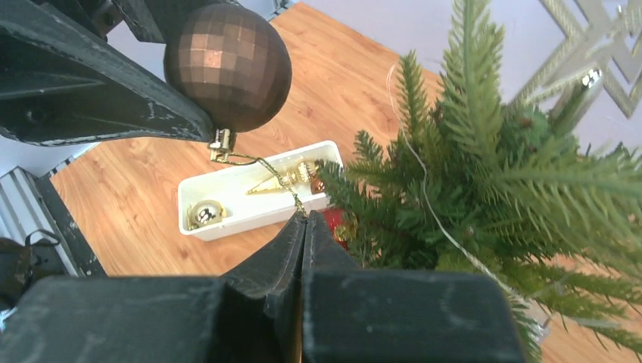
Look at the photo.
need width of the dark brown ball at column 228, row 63 43 millimeters
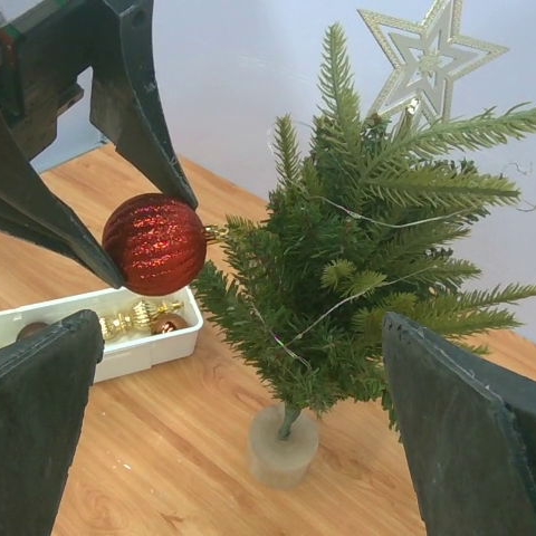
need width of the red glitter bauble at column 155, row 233 49 millimeters
